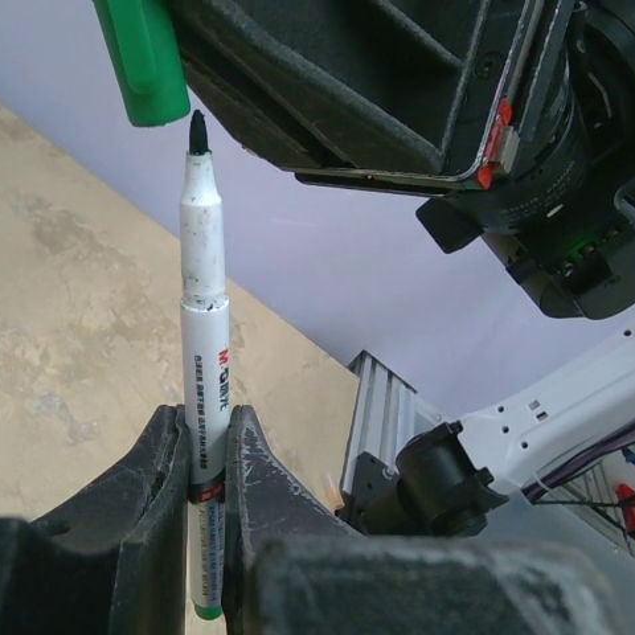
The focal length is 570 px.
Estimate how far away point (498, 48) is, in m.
0.125
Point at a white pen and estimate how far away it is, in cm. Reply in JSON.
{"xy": [204, 303], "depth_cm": 10.9}
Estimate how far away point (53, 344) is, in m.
0.510
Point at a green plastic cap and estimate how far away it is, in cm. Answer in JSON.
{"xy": [138, 32], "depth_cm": 8.7}
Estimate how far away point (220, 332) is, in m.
0.113
